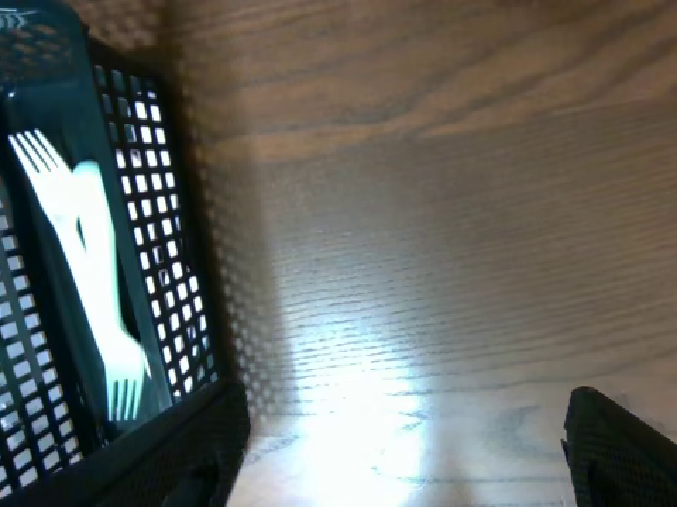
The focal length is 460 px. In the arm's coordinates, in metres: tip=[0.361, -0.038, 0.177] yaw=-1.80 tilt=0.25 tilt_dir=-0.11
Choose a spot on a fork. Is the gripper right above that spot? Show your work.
Fork: pixel (71, 195)
Spot straight below the gripper: (414, 254)
Offset right in the image ~ -0.209 m
Offset up in the image ~ 0.036 m
Image right, in the arm's axes = (cos(yaw), sin(yaw)) = (cos(-1.80), sin(-1.80)) = (-0.227, -0.974)
Image up, in the arm's axes = (-sin(yaw), cos(yaw)) = (0.974, -0.227)
Move = offset right * image right + offset up * image up = -0.209 * (-0.227, -0.974) + 0.036 * (0.974, -0.227) = (0.083, 0.195) m
Target = tip + move = (0.361, -0.038) + (0.083, 0.195) = (0.444, 0.157) m
Length of the move = sqrt(0.083**2 + 0.195**2) = 0.212 m
Lined up (within 0.02 m)? 0.212 >= 0.02, so no
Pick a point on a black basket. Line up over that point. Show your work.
Black basket: pixel (45, 79)
Spot straight below the gripper: (414, 254)
Offset right in the image ~ -0.214 m
Offset up in the image ~ 0.102 m
Image right, in the arm's axes = (cos(yaw), sin(yaw)) = (cos(-1.80), sin(-1.80)) = (-0.227, -0.974)
Image up, in the arm's axes = (-sin(yaw), cos(yaw)) = (0.974, -0.227)
Move = offset right * image right + offset up * image up = -0.214 * (-0.227, -0.974) + 0.102 * (0.974, -0.227) = (0.148, 0.185) m
Target = tip + move = (0.361, -0.038) + (0.148, 0.185) = (0.509, 0.147) m
Length of the move = sqrt(0.148**2 + 0.185**2) = 0.237 m
Lined up before moving (within 0.02 m)? 0.237 >= 0.02, so no
